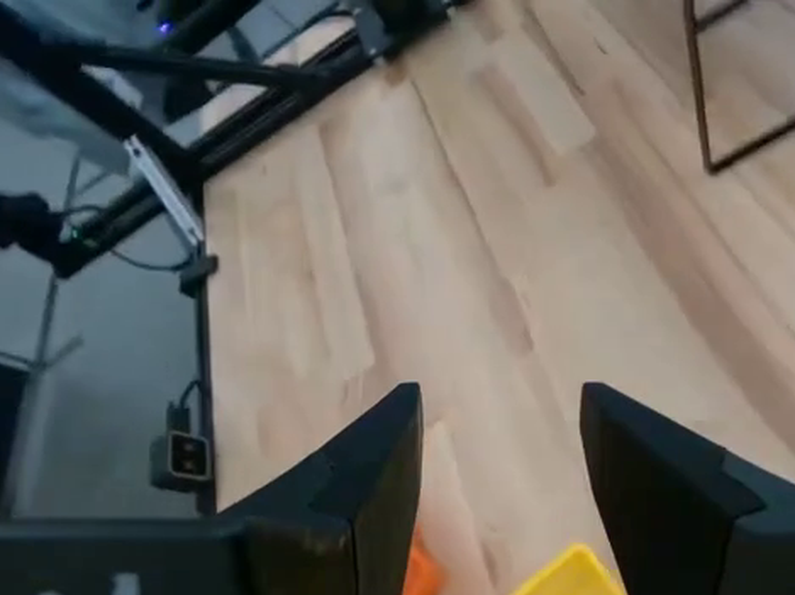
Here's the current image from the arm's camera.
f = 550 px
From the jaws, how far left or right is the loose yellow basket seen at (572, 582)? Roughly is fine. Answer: Right: 2 inches.
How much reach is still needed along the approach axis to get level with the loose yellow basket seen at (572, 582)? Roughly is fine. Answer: Approximately 6 inches.
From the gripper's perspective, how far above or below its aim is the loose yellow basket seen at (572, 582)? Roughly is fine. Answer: Down: 8 inches.
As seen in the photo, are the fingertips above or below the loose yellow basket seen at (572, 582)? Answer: Above.
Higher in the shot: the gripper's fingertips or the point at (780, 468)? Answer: The gripper's fingertips.
